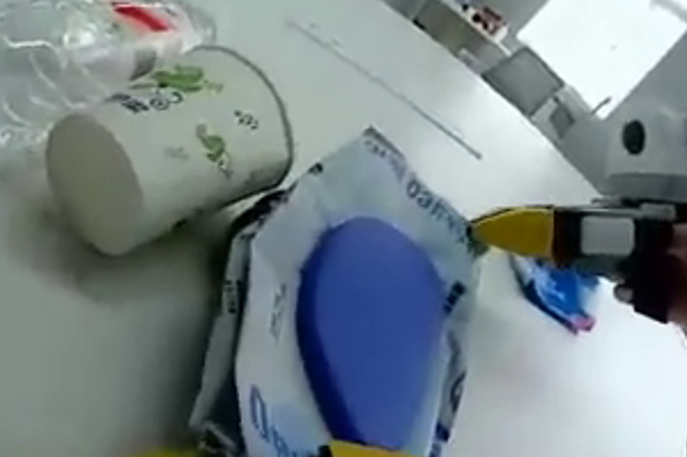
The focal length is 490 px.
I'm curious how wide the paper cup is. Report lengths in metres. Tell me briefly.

In reality, the paper cup is 0.053 metres wide.

